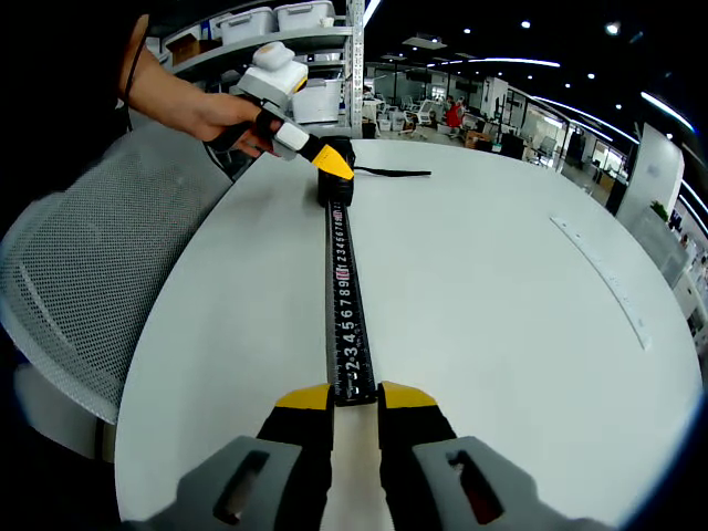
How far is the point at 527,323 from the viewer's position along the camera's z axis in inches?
6.47

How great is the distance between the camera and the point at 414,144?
1.963 feet

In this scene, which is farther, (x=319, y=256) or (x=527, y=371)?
(x=319, y=256)

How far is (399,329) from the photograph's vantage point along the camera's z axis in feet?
0.544

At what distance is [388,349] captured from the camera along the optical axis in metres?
0.155

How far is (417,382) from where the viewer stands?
0.447ft

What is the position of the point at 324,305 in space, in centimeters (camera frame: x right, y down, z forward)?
(-2.7, 2.5, 18.1)

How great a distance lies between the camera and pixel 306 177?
376 mm

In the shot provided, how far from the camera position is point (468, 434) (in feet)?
0.351

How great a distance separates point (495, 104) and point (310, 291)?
20.671 feet

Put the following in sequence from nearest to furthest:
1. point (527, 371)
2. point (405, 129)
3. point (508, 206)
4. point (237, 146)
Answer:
point (527, 371), point (237, 146), point (508, 206), point (405, 129)

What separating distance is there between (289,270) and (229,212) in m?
0.172

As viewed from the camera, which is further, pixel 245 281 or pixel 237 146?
pixel 237 146

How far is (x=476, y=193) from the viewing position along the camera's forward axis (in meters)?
0.355

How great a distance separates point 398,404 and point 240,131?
303 mm

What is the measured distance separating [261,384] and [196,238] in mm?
224

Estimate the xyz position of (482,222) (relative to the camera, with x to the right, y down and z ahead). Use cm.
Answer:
(16.8, -6.9, 28.0)

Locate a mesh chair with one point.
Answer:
[99,254]
